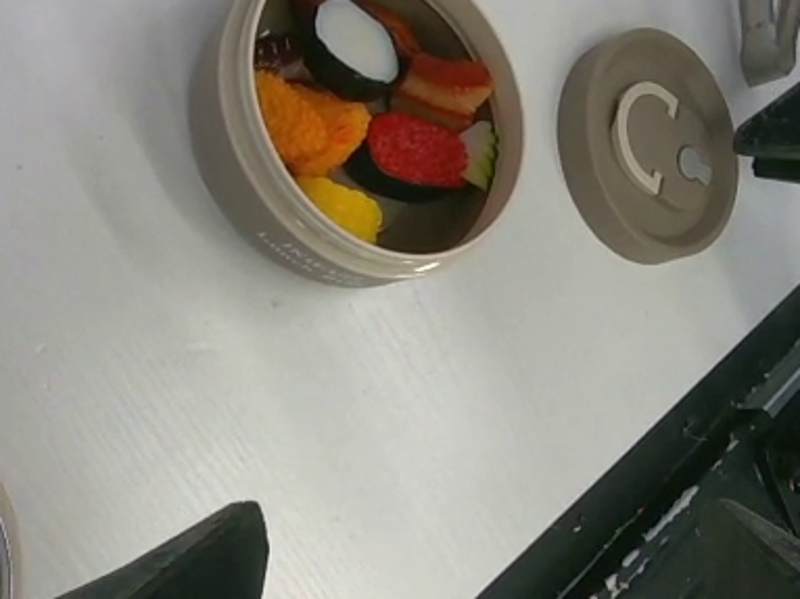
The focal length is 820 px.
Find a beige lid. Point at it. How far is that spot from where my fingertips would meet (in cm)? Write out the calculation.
Where the fingertips would meet: pixel (478, 515), depth ≈ 14.9 cm
Beige lid: pixel (642, 113), depth ≈ 40.1 cm
Ahead = object depth - fingertip depth = 40.1 - 14.9 = 25.2 cm
Right of the fingertips ≈ 7.7 cm
Down from the fingertips ≈ -16.5 cm
Total distance = √(ahead² + right² + down²) = √(25.2² + 7.7² + (-16.5)²) = 31.1 cm
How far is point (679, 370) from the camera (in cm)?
44.2
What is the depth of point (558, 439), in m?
0.39
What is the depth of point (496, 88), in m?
0.32
